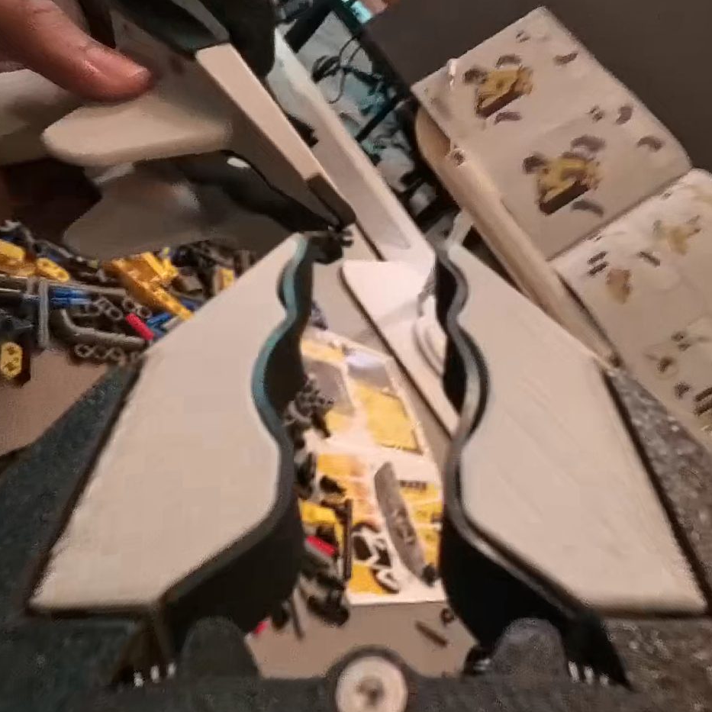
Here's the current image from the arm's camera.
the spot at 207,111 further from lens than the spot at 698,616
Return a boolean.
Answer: true
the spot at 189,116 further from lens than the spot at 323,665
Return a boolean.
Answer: false
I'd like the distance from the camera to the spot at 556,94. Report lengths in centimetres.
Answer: 45 cm
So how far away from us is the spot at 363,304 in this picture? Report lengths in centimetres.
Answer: 51 cm
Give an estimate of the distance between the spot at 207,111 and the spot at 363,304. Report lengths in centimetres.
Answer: 35 cm
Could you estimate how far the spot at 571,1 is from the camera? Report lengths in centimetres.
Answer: 47 cm
